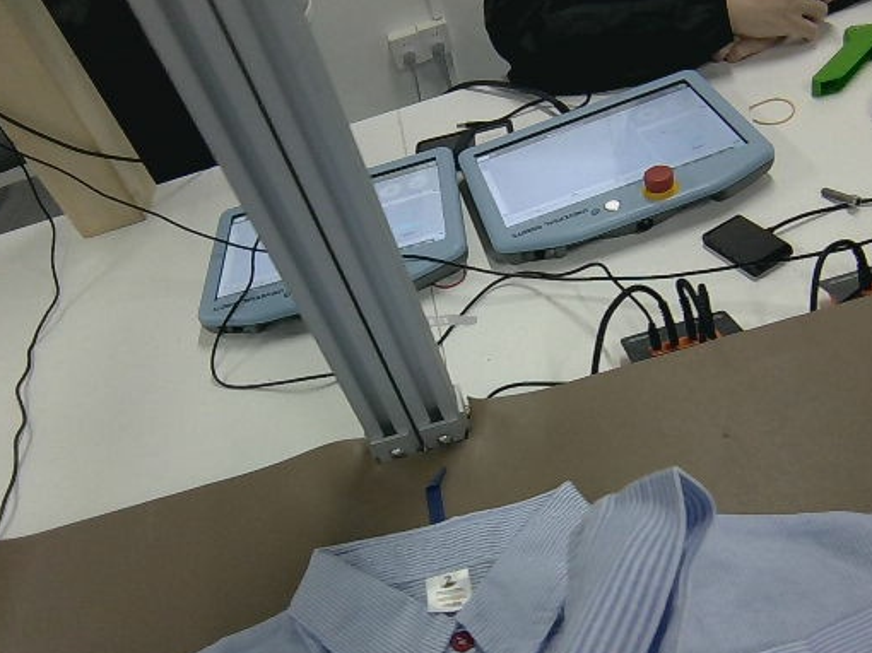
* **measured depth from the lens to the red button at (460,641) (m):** 0.43
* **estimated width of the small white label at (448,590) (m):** 0.03
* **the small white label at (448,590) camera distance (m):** 0.45
